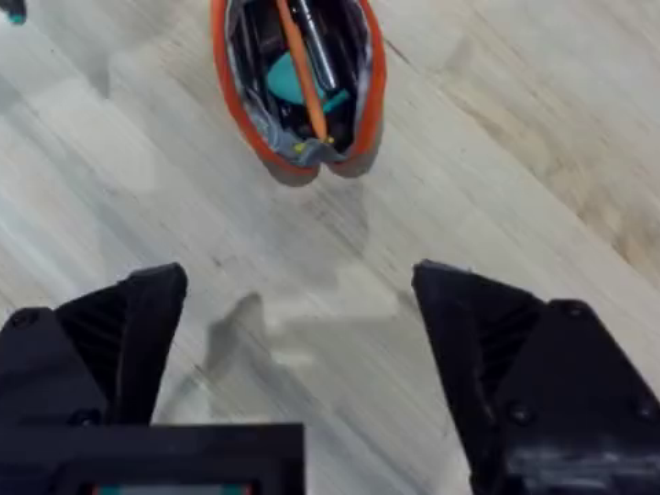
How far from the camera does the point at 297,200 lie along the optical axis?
372 millimetres

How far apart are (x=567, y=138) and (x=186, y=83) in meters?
0.290

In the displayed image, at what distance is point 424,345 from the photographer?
36.8cm

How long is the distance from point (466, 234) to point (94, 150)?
28.5 centimetres

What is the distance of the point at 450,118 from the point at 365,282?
0.457 ft

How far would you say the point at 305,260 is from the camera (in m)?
0.369

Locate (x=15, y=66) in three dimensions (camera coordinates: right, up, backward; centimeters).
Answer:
(-24.2, 14.0, -37.0)

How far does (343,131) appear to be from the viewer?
348mm

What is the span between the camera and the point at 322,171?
37.5cm

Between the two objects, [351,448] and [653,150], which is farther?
[653,150]

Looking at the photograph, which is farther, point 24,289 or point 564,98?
point 564,98

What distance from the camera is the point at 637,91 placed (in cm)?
39.3

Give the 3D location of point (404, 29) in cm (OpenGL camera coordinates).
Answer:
(5.7, 16.8, -38.8)

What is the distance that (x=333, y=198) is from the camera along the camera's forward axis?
1.226ft

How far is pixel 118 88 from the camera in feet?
1.223

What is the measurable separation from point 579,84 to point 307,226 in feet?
0.762
